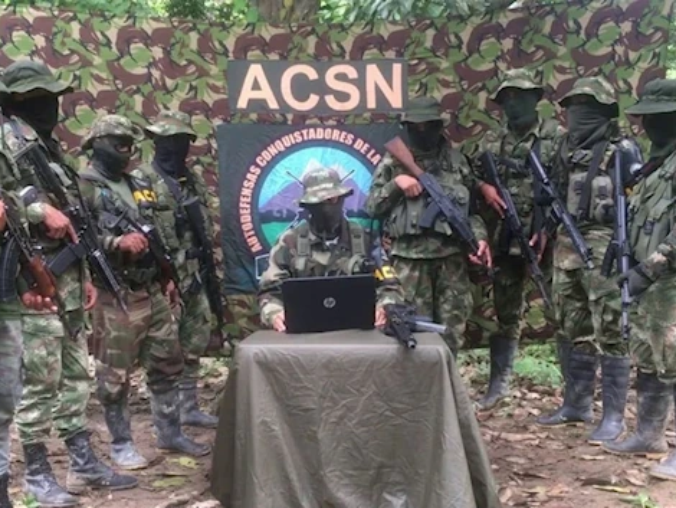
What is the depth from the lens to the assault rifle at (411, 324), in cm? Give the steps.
Edges: (390, 304), (442, 334)
Real size parallel to the image plane ≈ 28.5 cm
Size in the image = √((442 − 390)² + (334 − 304)²) = 60 px
Focal length ≈ 730 px
Depth = focal length × real size / size in the image = 730 × 28.5 / 60 = 346.8 cm
